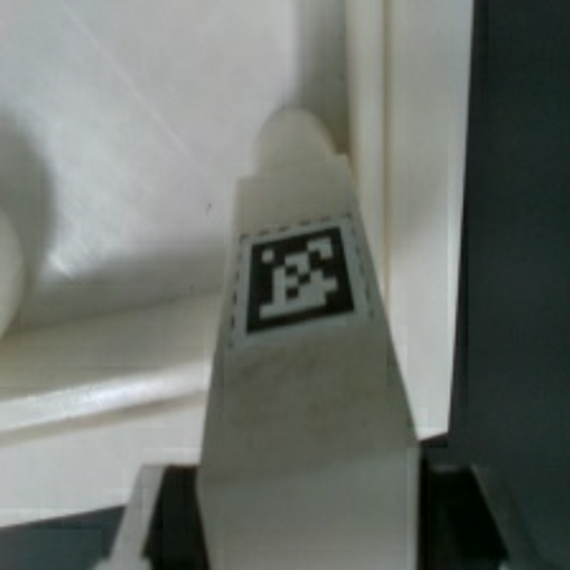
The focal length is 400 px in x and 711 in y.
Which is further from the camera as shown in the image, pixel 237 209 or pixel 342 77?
pixel 342 77

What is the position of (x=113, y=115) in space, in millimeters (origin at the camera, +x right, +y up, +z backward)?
(-57, 30, -130)

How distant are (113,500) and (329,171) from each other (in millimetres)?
98

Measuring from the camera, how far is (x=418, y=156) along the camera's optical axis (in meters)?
0.109

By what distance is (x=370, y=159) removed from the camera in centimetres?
11.0

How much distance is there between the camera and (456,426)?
170 millimetres

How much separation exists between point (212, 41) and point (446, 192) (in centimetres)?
7.4

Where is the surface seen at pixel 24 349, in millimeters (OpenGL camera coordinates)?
(-94, -14, -144)

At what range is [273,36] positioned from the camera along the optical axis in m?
0.124

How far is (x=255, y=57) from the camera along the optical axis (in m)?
0.126

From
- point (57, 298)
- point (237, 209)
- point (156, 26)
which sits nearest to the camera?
point (237, 209)

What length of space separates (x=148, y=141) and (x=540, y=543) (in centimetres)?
20.1

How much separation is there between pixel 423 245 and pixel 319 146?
3.5 cm

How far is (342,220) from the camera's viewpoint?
92 mm

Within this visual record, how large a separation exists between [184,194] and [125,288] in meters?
0.031

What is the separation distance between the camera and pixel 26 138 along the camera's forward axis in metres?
0.131

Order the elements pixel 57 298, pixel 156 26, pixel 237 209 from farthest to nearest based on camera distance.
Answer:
pixel 57 298, pixel 156 26, pixel 237 209

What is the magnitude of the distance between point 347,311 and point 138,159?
89 mm

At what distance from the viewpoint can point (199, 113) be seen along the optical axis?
0.130 meters

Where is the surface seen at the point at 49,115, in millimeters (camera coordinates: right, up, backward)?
(-77, 30, -129)

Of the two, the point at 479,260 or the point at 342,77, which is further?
the point at 479,260

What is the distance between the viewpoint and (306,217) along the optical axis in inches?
3.70

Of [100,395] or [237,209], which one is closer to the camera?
[237,209]
